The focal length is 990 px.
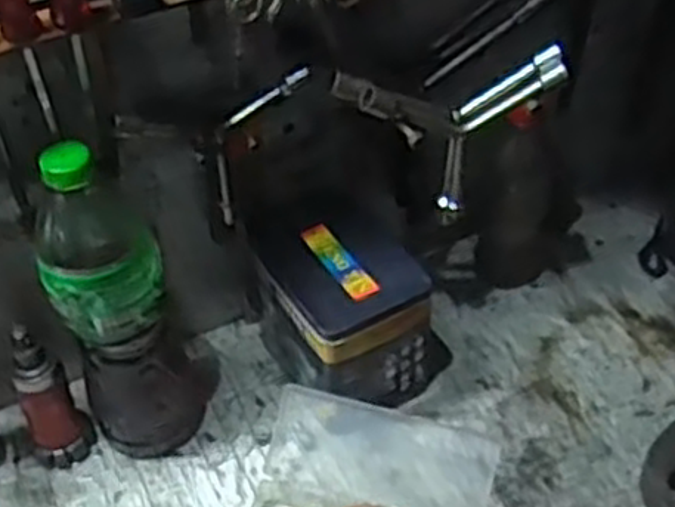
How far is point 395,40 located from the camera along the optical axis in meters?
0.683

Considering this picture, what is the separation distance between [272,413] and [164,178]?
0.209 m

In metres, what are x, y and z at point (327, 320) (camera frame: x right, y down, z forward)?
(-0.008, 0.047, 0.694)

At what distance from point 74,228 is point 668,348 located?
48.8 cm

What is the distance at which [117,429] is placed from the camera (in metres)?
0.738

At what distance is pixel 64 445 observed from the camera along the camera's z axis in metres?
0.735

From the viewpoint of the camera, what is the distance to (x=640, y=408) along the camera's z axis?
78.4 cm

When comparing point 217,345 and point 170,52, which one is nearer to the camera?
point 170,52

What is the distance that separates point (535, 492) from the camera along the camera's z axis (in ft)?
2.403

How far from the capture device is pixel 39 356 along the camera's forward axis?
704 mm

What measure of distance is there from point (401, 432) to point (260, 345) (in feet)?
0.474

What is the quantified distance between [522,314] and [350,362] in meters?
0.196

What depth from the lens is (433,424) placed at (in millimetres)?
768

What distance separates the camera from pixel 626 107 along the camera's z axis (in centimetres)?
84.8

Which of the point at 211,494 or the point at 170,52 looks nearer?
the point at 170,52

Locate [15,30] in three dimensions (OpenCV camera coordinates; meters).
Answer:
(-0.179, -0.123, 0.541)

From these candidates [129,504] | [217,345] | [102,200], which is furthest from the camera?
[217,345]

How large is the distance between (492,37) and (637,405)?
1.019ft

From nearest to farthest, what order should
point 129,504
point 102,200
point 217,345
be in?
point 102,200 → point 129,504 → point 217,345

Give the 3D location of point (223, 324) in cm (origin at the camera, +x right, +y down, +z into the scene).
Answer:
(-9.9, 6.1, 84.9)

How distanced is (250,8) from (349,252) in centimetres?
22.2

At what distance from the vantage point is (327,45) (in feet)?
2.206
